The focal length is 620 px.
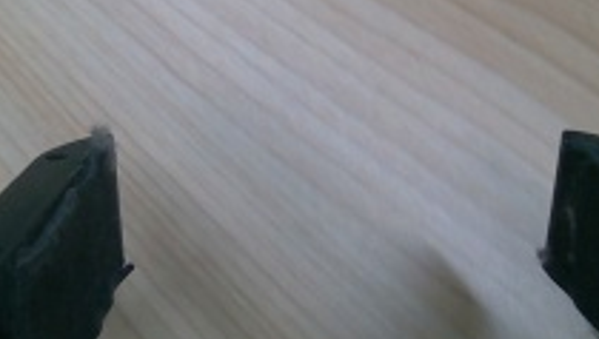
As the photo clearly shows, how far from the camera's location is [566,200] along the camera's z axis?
0.094 meters

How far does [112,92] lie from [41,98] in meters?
0.014

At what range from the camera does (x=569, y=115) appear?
0.474 ft

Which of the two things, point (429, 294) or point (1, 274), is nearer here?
point (1, 274)

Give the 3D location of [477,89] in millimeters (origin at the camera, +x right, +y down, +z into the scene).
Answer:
(41, -19, 143)

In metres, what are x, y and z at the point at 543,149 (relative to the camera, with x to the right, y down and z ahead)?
(0.054, -0.005, 0.140)

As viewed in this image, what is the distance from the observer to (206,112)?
13.1cm

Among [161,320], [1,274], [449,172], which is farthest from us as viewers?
[449,172]

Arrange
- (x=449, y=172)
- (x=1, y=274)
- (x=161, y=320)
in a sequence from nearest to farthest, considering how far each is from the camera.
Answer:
(x=1, y=274) < (x=161, y=320) < (x=449, y=172)

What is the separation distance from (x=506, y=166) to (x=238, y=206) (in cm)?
5.9

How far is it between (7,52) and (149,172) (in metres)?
0.041

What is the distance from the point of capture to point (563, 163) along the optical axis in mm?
93

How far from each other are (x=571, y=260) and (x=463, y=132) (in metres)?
0.050

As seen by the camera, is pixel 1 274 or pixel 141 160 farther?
pixel 141 160

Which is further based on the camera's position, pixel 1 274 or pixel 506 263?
pixel 506 263

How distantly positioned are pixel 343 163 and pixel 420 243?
0.022 m

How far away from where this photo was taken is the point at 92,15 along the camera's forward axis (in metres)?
0.135

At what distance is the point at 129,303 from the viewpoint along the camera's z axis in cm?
11.4

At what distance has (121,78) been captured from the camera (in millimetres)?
131

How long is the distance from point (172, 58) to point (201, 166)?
0.026 metres

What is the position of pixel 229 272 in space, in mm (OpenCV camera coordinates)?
(-13, 19, 119)

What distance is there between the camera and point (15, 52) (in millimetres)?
129

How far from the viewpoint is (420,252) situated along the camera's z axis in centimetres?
12.7
